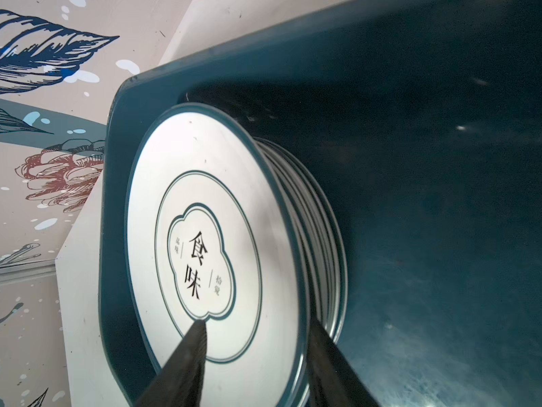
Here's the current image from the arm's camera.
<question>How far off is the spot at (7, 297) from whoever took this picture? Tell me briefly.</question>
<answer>Along the camera's viewing axis, the spot at (7, 297) is 61.0 centimeters out.</answer>
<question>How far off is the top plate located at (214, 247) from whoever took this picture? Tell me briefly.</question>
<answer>Along the camera's viewing axis, the top plate located at (214, 247) is 13.7 centimeters out.</answer>
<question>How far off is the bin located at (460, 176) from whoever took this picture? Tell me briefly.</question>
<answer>Along the camera's viewing axis, the bin located at (460, 176) is 11.4 centimeters out.</answer>
